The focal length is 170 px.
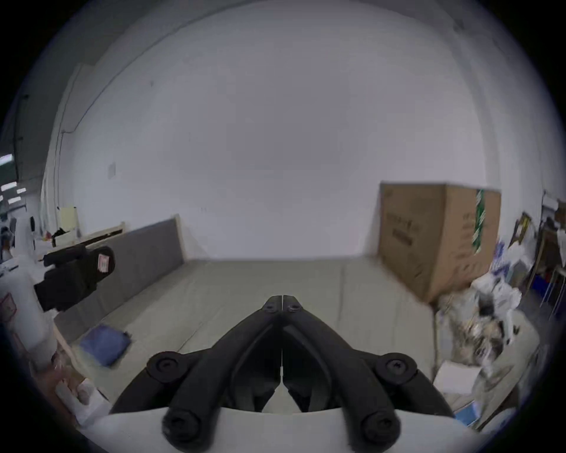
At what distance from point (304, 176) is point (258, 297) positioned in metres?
0.748

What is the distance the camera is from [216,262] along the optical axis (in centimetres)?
115.9

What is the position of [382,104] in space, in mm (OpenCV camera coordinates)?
(684, -843, 811)

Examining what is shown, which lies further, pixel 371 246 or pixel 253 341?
pixel 371 246

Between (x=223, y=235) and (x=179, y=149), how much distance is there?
78.4 cm

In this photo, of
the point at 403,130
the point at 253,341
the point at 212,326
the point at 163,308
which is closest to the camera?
the point at 253,341

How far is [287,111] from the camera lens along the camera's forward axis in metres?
0.927

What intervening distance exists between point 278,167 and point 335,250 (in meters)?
0.669

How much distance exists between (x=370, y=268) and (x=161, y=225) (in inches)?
55.56

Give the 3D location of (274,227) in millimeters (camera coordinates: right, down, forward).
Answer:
(-61, 6, 1122)

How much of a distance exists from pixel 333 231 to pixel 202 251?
1.003m

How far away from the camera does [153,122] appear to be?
103.9 centimetres

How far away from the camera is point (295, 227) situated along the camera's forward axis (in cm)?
110.2

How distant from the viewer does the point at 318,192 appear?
3.388 ft

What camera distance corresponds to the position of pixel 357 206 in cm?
102.0

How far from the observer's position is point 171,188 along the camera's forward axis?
1.154m

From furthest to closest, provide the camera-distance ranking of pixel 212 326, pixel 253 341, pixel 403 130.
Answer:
pixel 403 130 > pixel 212 326 > pixel 253 341

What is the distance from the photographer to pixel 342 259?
1.052 metres

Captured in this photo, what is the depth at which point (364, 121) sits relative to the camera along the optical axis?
87.4 centimetres

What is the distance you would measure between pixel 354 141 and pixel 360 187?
0.994 feet

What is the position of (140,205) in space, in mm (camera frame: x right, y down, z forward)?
(-1384, -211, 1234)

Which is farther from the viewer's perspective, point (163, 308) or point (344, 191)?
point (344, 191)
